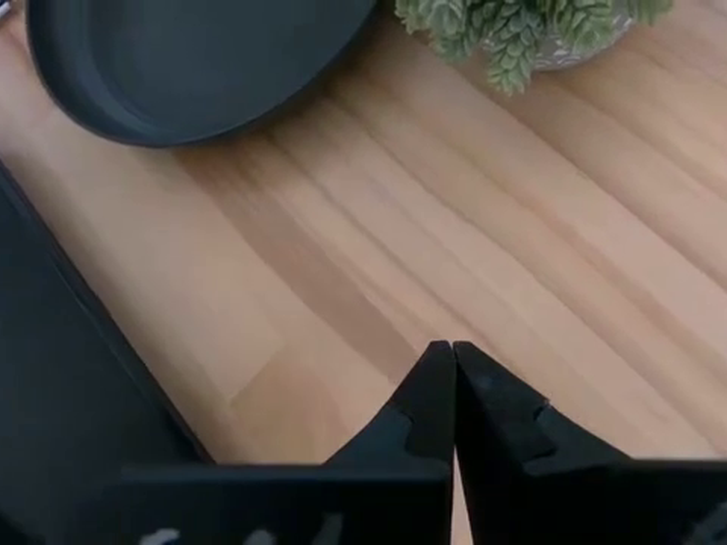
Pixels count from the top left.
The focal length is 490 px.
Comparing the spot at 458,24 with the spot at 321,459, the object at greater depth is the spot at 321,459.
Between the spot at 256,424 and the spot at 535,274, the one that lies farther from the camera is the spot at 256,424.
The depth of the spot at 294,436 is 9.9 in.
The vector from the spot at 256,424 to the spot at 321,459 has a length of 1.6 in.
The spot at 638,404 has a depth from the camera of 7.8 in.
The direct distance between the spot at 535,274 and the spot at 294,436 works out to 5.7 in.
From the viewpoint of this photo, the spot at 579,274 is 8.6 in away.
